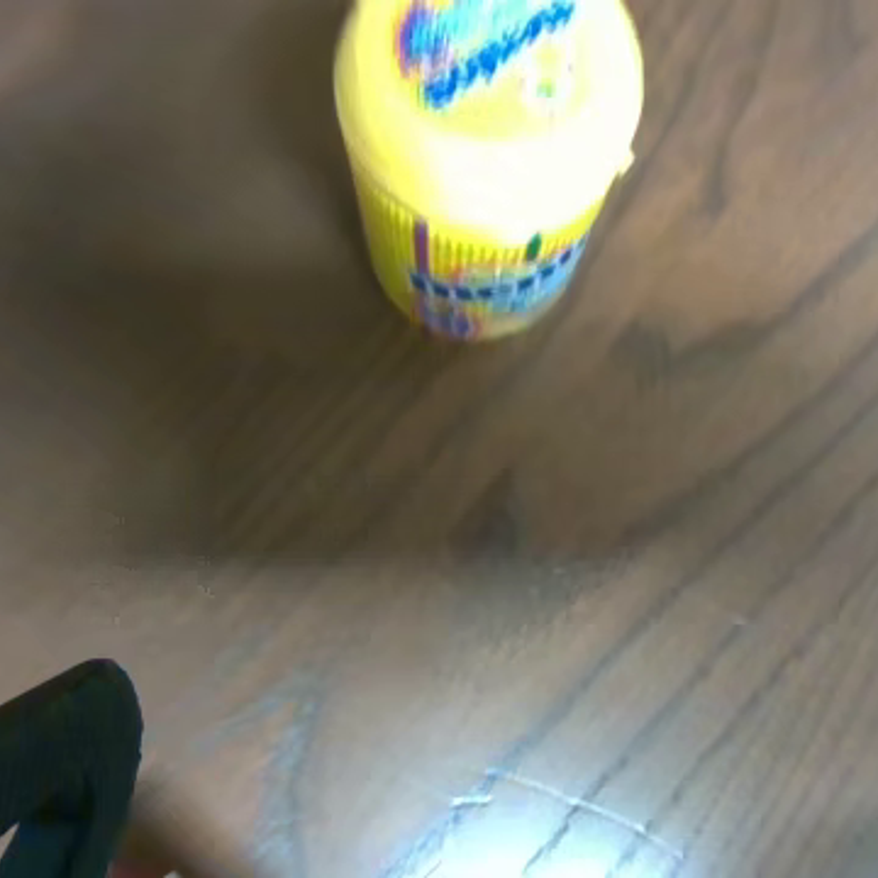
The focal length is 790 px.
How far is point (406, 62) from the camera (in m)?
0.135
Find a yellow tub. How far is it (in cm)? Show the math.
Pixel: (486, 84)
Opposite edges: (354, 169), (623, 169)
Size in the image = 623 − 354 = 269 px
Actual size ≈ 5.0 cm
Distance = focal length × actual size ÷ size in the image = 790 × 5.0 ÷ 269 = 14.7 cm
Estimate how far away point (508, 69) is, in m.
0.137
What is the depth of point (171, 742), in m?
0.197
